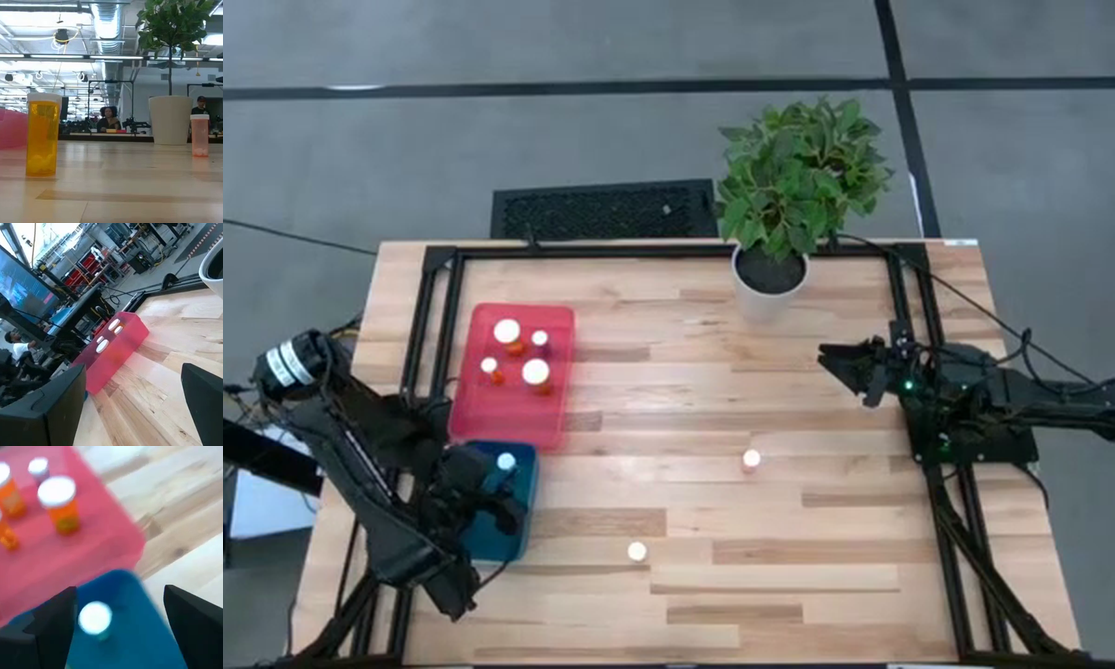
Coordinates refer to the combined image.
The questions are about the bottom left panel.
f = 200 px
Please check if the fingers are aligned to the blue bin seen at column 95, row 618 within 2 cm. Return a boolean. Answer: false
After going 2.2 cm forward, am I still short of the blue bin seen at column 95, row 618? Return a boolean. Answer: true
